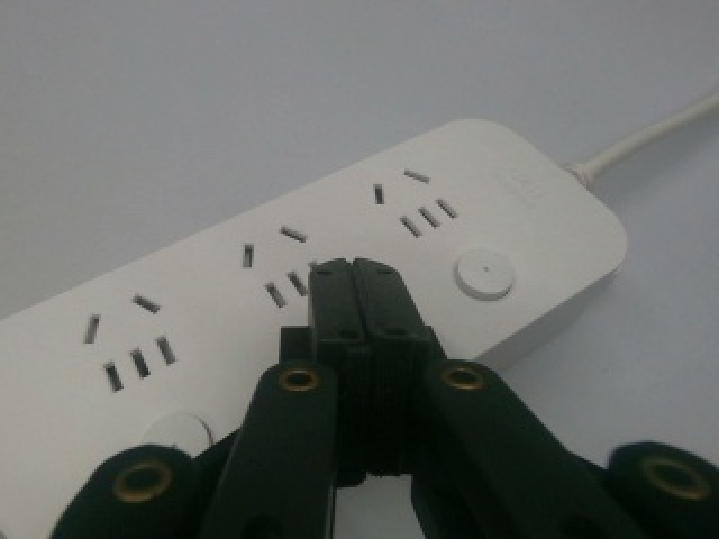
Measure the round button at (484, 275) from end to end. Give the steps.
Actual span: about 1.5 cm
Edges: (454, 275), (513, 275)
Apparent span = 513 - 454 = 59 px
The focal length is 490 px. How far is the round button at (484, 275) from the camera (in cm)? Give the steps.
Distance = focal length * actual span / apparent span = 490 * 1.5 / 59 = 12.5 cm
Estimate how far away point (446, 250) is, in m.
0.128
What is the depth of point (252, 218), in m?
0.135
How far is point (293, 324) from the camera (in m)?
0.111
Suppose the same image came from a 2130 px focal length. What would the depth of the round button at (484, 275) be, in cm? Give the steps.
Distance = focal length * actual span / apparent span = 2130 * 1.5 / 59 = 54.2 cm
